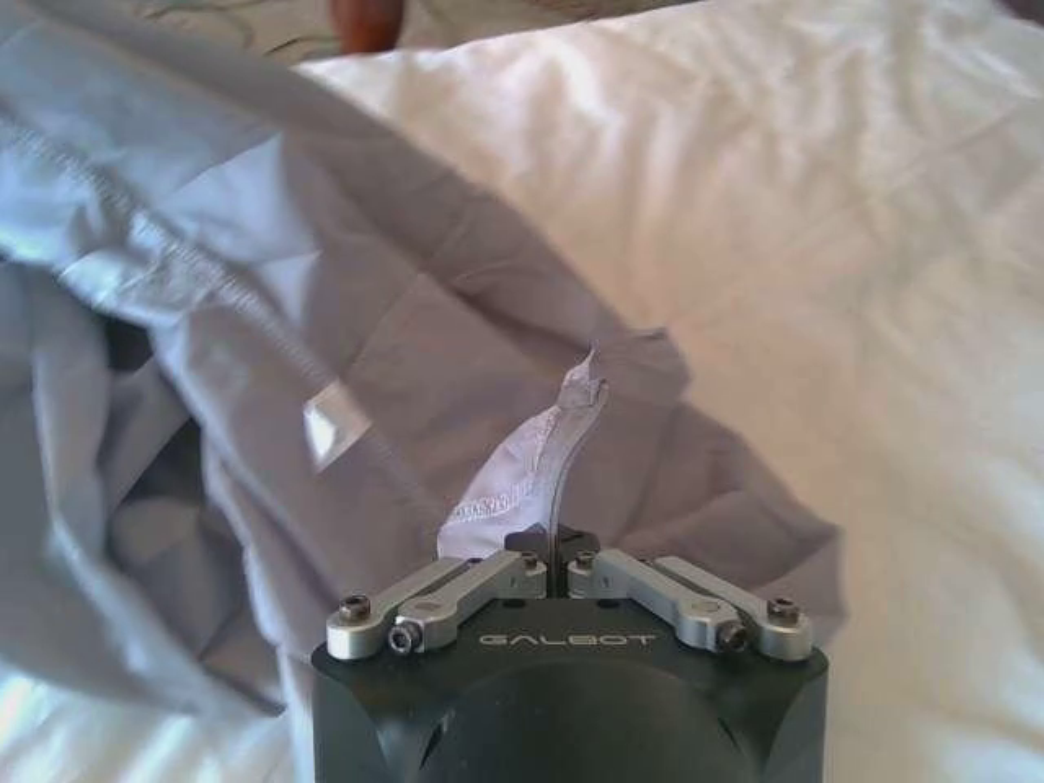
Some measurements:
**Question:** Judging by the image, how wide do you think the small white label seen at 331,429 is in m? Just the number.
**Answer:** 0.025

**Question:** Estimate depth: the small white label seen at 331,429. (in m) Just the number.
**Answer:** 0.274

